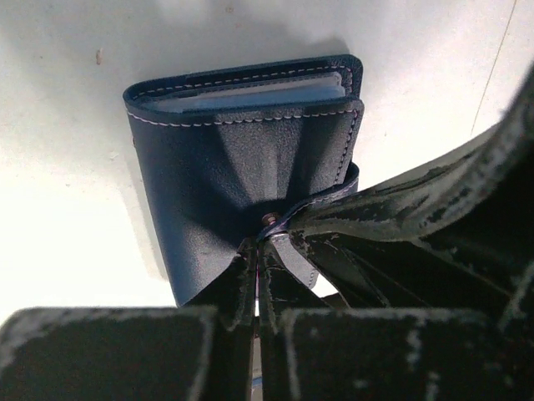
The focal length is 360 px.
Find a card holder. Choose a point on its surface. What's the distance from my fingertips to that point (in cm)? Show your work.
Where the fingertips would meet: pixel (258, 247), depth ≈ 14.9 cm
Card holder: pixel (236, 160), depth ≈ 12.0 cm
Ahead = object depth - fingertip depth = 12.0 - 14.9 = -2.9 cm
Right of the fingertips ≈ -0.7 cm
Down from the fingertips ≈ -3.2 cm
Distance = sqrt(ahead^2 + right^2 + down^2) = sqrt((-2.9)^2 + (-0.7)^2 + (-3.2)^2) = 4.4 cm
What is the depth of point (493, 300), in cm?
6.2
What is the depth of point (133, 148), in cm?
12.4
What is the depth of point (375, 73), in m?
0.125
